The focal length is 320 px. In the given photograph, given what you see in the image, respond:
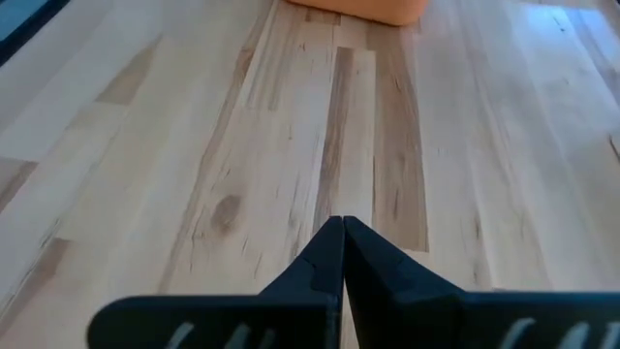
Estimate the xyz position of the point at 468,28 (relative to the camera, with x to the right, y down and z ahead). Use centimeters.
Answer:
(19.6, -18.7, 39.9)

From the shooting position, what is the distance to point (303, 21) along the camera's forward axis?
378mm

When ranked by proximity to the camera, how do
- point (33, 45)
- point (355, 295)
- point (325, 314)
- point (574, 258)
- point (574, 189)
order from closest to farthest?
point (325, 314) → point (355, 295) → point (574, 258) → point (574, 189) → point (33, 45)

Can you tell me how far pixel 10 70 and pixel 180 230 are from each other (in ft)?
0.807

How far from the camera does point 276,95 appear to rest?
0.306 m

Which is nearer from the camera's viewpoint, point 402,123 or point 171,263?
point 171,263

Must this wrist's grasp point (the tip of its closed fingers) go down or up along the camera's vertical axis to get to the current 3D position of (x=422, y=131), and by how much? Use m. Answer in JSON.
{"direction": "up", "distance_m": 0.059}

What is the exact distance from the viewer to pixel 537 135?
0.306 metres

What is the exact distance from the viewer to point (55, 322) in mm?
188

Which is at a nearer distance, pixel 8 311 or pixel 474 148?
pixel 8 311

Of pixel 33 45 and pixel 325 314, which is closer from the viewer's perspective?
pixel 325 314

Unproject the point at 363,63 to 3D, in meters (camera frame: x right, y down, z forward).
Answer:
(0.053, -0.122, 0.344)

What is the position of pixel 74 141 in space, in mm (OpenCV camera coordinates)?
(-201, -28, 259)

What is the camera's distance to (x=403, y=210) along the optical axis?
0.816 feet

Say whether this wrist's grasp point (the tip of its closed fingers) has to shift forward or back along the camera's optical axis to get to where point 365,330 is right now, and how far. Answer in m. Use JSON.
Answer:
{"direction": "back", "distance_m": 0.033}

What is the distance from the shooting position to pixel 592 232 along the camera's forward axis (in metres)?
0.252

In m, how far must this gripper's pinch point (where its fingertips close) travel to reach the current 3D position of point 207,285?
0.138

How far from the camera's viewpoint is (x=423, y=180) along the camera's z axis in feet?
0.873

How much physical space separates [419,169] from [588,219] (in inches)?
5.63

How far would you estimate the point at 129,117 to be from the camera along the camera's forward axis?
0.908 ft

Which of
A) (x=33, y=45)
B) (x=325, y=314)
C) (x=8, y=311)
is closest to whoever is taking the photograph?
(x=325, y=314)

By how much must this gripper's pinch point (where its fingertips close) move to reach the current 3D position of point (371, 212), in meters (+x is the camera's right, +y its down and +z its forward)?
(0.033, 0.011, 0.137)

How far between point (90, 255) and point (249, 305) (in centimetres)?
23.2

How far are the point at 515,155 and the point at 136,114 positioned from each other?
0.348 m

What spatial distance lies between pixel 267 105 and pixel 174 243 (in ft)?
0.489

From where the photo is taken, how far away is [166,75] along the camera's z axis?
0.309 meters

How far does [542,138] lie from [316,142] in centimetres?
22.3
